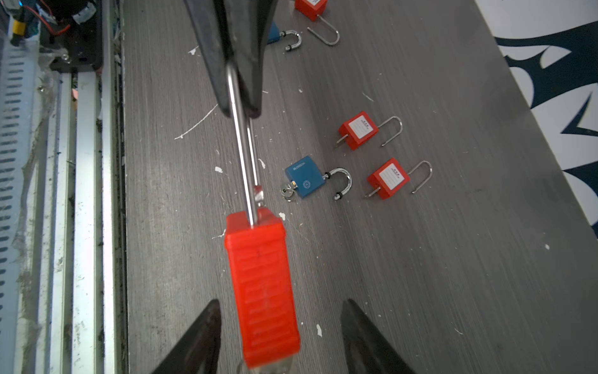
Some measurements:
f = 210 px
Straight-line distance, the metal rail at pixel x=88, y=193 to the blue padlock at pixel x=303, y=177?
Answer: 10.6 inches.
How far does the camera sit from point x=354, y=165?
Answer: 13.1 inches.
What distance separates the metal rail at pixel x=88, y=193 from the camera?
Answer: 9.5 inches.
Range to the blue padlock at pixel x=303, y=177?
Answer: 11.6 inches.
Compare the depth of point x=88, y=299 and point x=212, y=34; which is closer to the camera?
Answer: Point x=212, y=34.
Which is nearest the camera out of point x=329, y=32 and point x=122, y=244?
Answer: Point x=122, y=244.
